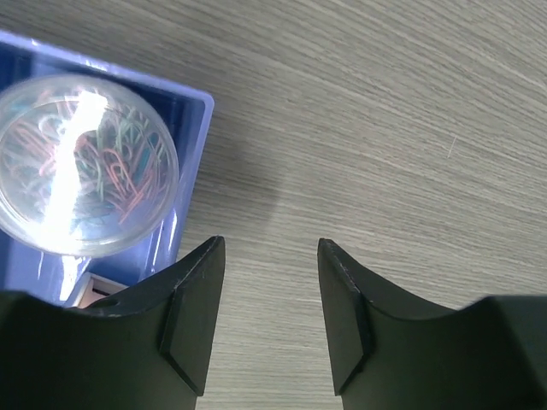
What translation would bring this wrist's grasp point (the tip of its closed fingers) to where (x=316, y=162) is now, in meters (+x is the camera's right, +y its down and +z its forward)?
(0.027, -0.042, 0.042)

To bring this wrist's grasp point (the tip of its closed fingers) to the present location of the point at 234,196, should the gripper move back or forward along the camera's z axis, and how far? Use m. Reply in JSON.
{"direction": "forward", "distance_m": 0.034}

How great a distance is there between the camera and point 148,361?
0.210 ft

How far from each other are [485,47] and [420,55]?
4.8 cm

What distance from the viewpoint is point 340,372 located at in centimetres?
9.6

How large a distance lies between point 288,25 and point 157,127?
0.10 m

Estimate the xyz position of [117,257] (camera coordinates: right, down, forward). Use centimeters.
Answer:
(-8.1, 2.7, 17.1)

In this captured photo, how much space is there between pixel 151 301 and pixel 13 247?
0.410 feet

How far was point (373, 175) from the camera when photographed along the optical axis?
20.5 cm

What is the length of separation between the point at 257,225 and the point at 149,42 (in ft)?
0.35

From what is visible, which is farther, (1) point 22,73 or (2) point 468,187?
(2) point 468,187

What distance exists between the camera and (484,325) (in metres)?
0.04

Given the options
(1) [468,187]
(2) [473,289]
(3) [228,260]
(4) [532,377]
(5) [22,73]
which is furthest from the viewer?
(2) [473,289]

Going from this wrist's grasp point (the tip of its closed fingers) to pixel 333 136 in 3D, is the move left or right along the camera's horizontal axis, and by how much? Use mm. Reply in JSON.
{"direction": "right", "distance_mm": 36}

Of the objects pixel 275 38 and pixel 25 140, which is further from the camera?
pixel 275 38

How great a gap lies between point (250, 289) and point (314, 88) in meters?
0.12

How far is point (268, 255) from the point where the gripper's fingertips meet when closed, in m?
0.05

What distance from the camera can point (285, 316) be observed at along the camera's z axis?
21.5 cm

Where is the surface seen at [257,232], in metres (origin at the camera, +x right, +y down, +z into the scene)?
(-0.010, 0.016, 0.193)

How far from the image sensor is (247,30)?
0.532 ft

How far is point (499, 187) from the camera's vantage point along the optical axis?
237 millimetres

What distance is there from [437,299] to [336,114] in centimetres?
16.3

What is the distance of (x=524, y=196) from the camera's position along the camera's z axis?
0.25 meters

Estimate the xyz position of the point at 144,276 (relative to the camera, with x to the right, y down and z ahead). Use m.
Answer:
(-0.070, 0.038, 0.179)

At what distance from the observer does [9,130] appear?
99 millimetres

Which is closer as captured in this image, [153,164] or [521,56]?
[153,164]

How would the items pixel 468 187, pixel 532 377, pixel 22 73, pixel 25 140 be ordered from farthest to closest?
pixel 468 187 > pixel 22 73 > pixel 25 140 > pixel 532 377
